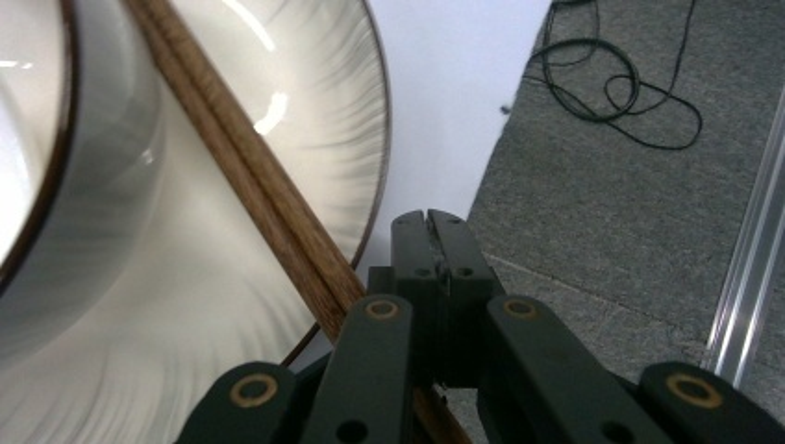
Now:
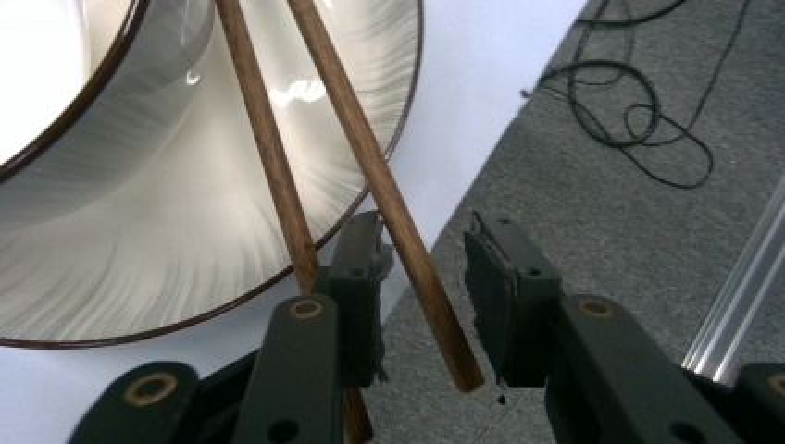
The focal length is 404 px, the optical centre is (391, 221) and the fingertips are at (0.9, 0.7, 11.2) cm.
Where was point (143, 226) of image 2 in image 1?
[133, 329]
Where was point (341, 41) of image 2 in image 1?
[304, 95]
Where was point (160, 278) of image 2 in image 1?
[158, 384]
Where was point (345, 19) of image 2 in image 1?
[302, 70]
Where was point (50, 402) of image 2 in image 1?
out of view
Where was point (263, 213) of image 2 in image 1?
[256, 292]
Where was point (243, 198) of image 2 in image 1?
[233, 277]
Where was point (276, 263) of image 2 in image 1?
[276, 348]
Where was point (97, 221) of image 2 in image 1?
[82, 334]
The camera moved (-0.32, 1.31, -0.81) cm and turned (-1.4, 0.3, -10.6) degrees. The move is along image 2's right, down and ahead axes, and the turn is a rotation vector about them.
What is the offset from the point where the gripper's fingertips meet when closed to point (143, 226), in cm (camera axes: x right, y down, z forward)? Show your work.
In image 1: (133, 329)
Lens distortion: small
Without the rotation = (133, 329) rotated by (1.4, -0.3, 10.6) degrees = (117, 270)
Parallax in y = 270 − 226 = 44 px
Pixels from centre = 270 − 221 = 49 px
Depth = (focal length × move down − pixels from centre × move ahead) ÷ parallax = (404 × 1.31 − 49 × (-0.81)) ÷ 44 = (529.24 − (-39.69)) ÷ 44 = 568.93 ÷ 44 = 12.9 cm
Right of the camera = (x − centre x) × depth ÷ focal length = (143 − 391) × 12.9 ÷ 404 = -7.9 cm
Down from the camera = (y − centre y) × depth ÷ focal length = (226 − 221) × 12.9 ÷ 404 = 0.2 cm
Offset = (right, down, depth) − fingertips = (-7.9, 0.2, 12.9) − (0.9, 0.7, 11.2) = (-8.8, -0.5, 1.7) cm
Between the fingers? no
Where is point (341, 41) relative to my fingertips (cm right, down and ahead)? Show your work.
In image 1: (304, 95)
Lens distortion: small
Without the rotation = (304, 95) rotated by (1.4, -0.3, 10.6) degrees = (327, 70)
Parallax in y = 70 − 41 = 29 px
Pixels from centre = 70 − 221 = -151 px
Depth = (focal length × move down − pixels from centre × move ahead) ÷ parallax = (404 × 1.31 − (-151) × (-0.81)) ÷ 29 = (529.24 − 122.31) ÷ 29 = 406.93 ÷ 29 = 14.0 cm
Right of the camera = (x − centre x) × depth ÷ focal length = (341 − 391) × 14.0 ÷ 404 = -1.7 cm
Down from the camera = (y − centre y) × depth ÷ focal length = (41 − 221) × 14.0 ÷ 404 = -6.2 cm
Offset = (right, down, depth) − fingertips = (-1.7, -6.2, 14.0) − (0.9, 0.7, 11.2) = (-2.6, -6.9, 2.8) cm
Between the fingers? no
